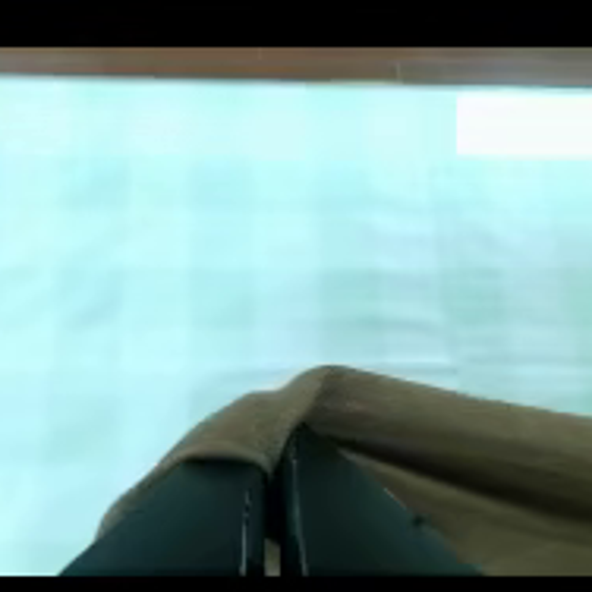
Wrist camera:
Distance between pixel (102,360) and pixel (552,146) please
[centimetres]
About 31.3 cm.

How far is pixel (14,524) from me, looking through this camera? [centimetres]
About 38.5 cm.

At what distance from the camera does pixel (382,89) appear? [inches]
About 19.7 in.

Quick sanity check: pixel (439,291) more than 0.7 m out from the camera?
No.

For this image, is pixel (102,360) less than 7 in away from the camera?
No.

